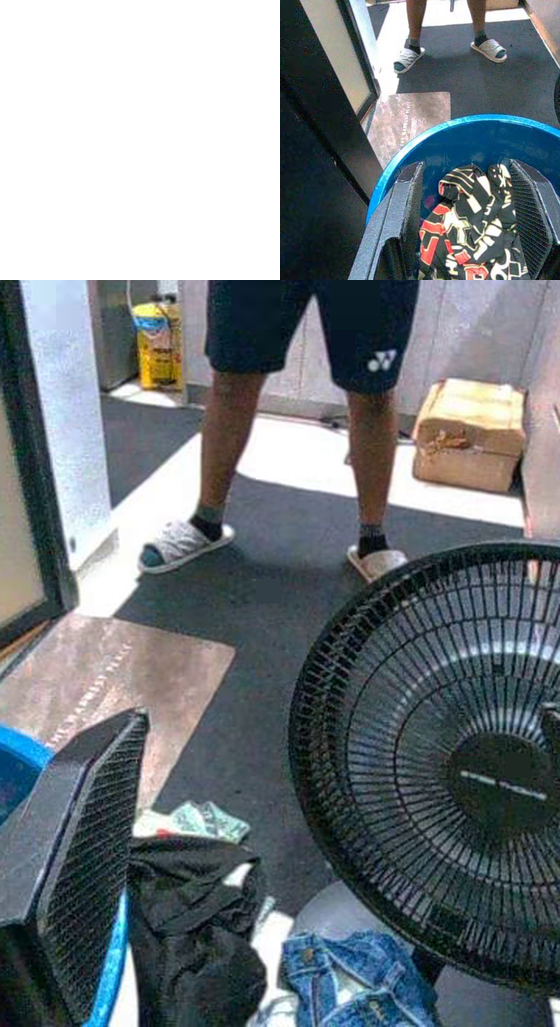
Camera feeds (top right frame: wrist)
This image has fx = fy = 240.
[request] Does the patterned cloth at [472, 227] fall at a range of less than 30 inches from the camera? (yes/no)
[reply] Yes.
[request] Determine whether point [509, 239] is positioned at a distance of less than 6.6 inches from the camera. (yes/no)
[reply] No.
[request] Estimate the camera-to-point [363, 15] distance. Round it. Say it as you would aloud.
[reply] Forty-two inches.
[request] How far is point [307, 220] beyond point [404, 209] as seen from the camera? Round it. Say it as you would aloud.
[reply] Nine inches.
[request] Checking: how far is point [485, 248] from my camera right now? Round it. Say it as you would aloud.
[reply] Fifteen inches.
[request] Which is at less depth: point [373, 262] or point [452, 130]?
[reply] Point [373, 262].
